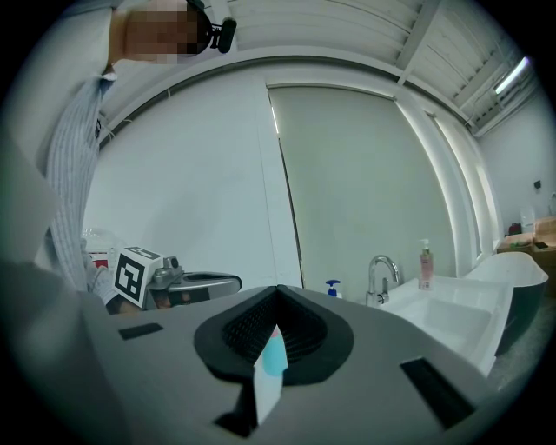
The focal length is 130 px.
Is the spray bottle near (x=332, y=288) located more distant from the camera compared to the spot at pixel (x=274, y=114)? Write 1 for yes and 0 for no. 0
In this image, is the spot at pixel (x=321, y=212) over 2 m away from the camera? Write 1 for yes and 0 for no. 0
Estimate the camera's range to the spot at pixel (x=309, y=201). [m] roughly 0.718 m
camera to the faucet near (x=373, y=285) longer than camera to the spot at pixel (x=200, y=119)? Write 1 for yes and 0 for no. 0
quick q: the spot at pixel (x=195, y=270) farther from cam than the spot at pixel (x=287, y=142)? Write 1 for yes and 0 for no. 0
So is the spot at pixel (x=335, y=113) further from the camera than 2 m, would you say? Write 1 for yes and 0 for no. 0
